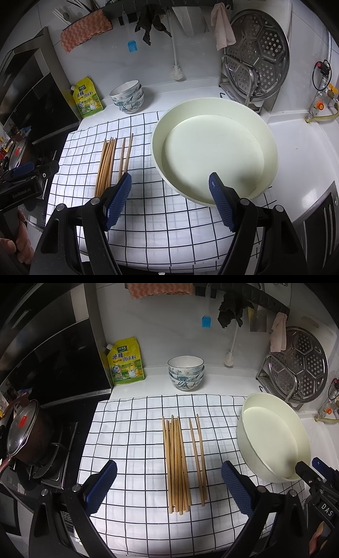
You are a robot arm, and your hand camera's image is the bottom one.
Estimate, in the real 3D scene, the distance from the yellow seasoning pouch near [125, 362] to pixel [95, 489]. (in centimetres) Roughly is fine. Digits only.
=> 46
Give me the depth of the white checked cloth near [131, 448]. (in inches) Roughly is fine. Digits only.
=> 12
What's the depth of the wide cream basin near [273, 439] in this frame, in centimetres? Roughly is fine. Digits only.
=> 29
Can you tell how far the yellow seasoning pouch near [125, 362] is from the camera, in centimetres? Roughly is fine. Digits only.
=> 42
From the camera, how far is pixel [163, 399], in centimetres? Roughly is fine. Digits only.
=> 39
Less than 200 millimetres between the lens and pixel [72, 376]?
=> no
